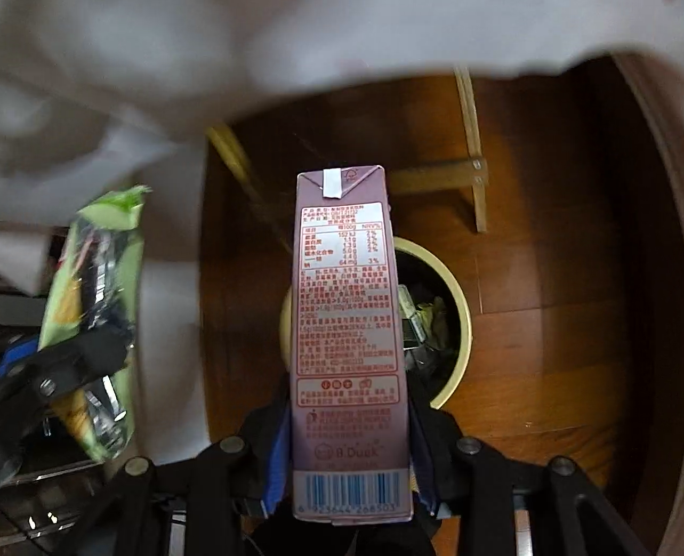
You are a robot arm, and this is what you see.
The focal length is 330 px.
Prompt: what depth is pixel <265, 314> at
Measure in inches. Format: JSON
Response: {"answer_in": 29.1}

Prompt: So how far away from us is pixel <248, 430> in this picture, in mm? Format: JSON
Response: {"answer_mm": 84}

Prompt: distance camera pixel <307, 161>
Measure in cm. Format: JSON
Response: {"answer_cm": 76.2}

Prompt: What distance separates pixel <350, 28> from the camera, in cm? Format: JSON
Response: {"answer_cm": 9.0}

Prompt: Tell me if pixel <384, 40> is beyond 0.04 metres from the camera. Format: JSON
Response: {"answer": true}

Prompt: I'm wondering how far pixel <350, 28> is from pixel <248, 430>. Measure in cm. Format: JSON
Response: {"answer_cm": 13.5}

